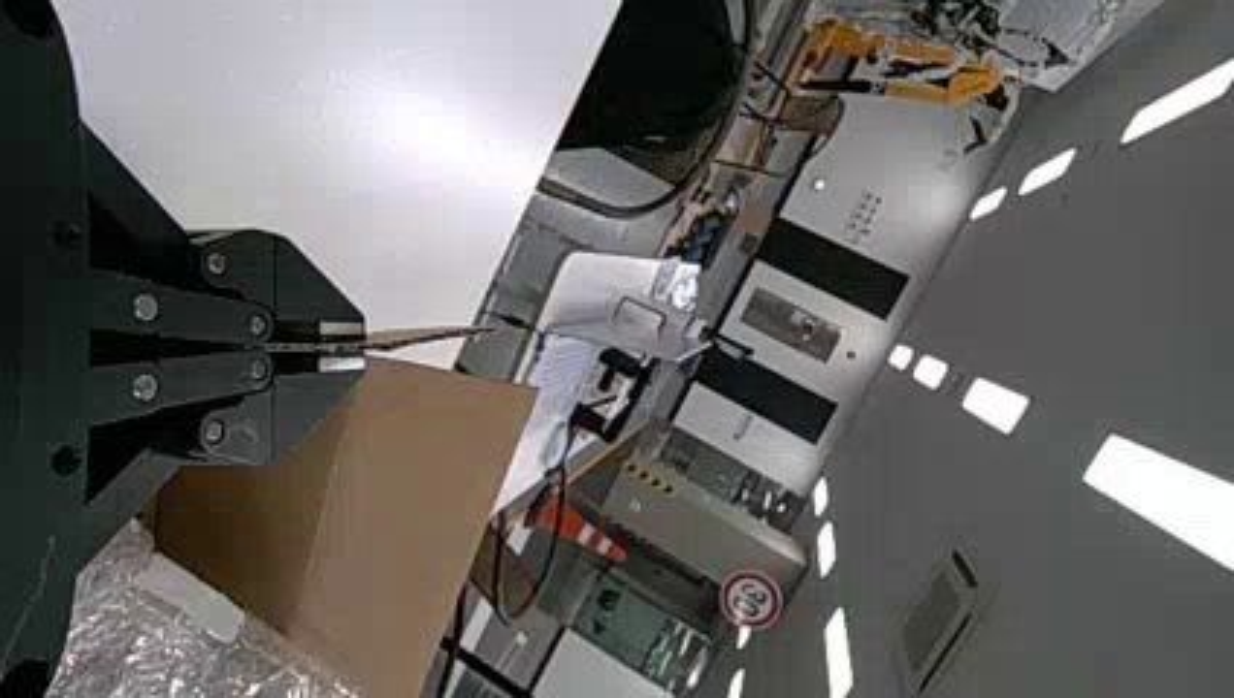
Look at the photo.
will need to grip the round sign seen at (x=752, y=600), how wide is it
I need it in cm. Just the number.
43

